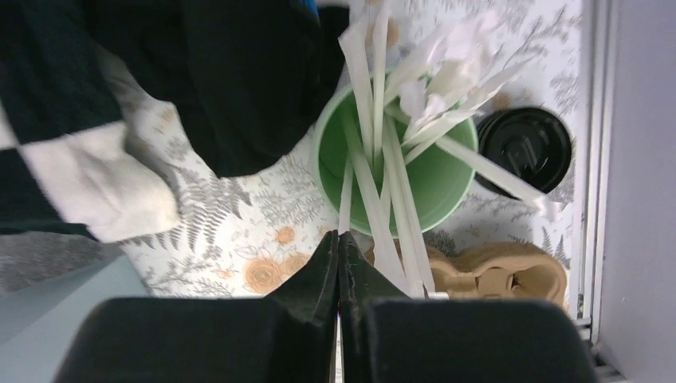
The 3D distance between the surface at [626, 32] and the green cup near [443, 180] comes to 32.2 cm.
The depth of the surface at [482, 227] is 40.3 cm.
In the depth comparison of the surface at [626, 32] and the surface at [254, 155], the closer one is the surface at [254, 155].
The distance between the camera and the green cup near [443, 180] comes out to 24.8 cm.
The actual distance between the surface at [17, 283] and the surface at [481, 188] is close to 53.1 cm.
